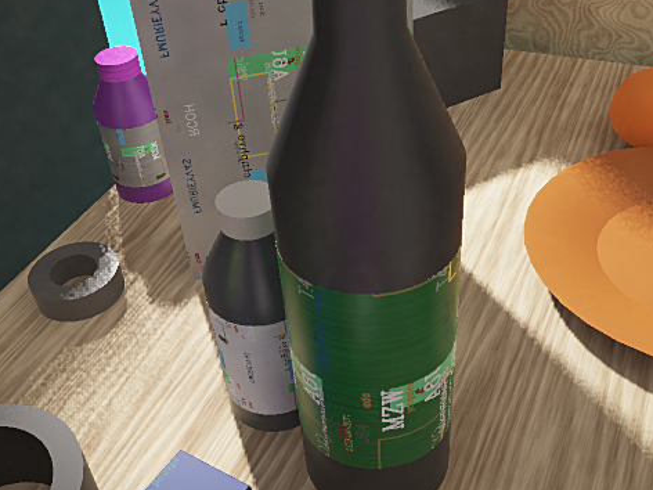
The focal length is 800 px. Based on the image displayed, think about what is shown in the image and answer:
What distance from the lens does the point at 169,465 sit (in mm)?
379

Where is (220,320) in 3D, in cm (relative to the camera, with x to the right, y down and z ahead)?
(-5.2, 3.7, 39.5)

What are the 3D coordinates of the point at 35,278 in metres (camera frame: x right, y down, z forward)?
(-0.193, 0.022, 0.525)

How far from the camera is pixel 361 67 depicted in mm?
264

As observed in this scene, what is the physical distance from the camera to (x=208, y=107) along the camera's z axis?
1.530 ft

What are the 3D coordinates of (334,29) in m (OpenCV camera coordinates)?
(0.002, -0.069, 0.261)

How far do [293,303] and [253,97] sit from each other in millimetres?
182

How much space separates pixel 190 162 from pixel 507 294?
0.215 meters

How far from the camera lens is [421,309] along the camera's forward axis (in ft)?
1.025

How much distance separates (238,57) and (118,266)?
169mm

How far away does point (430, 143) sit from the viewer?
0.280 m

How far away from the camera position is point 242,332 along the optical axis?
39.2cm

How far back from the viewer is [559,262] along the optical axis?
51.4 centimetres

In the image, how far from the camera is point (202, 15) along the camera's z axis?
43.3 cm

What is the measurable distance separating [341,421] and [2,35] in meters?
0.666

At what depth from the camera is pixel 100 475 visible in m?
0.424
